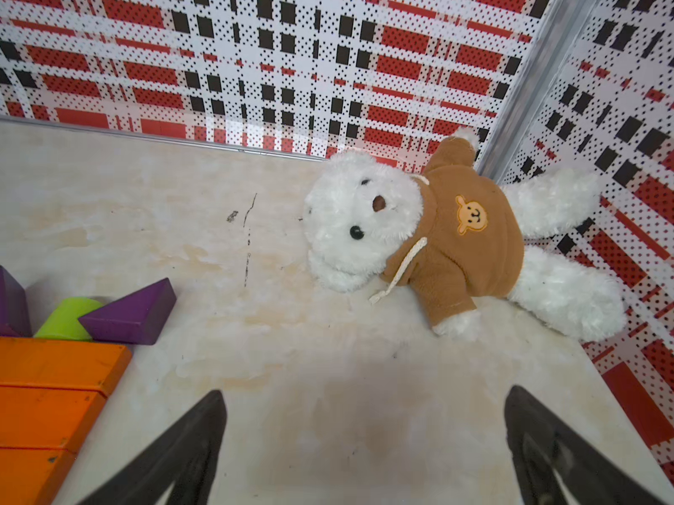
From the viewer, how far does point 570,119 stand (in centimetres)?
36.9

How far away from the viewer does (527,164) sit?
44.1 cm

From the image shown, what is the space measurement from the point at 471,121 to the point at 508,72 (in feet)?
0.265

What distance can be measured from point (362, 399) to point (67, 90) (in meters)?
0.587

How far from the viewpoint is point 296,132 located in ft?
1.637

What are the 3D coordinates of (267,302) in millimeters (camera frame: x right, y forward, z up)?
(-64, 272, -44)

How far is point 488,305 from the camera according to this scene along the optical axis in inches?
11.87

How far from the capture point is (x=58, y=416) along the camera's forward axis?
181mm

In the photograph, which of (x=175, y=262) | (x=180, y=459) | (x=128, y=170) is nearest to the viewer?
(x=180, y=459)

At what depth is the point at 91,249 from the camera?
0.288 metres

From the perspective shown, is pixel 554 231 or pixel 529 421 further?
pixel 554 231

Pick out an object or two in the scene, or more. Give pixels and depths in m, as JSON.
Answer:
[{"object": "lime stub", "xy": [68, 320], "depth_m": 0.221}, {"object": "plush bear", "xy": [434, 232], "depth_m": 0.260}]

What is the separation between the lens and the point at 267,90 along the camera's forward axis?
45.5 cm

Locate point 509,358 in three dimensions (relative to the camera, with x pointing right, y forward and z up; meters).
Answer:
(0.166, 0.261, -0.095)

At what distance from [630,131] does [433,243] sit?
0.269 metres

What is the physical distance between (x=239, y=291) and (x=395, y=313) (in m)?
0.152

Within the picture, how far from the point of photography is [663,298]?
0.821 ft

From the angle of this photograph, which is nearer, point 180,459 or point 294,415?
point 180,459
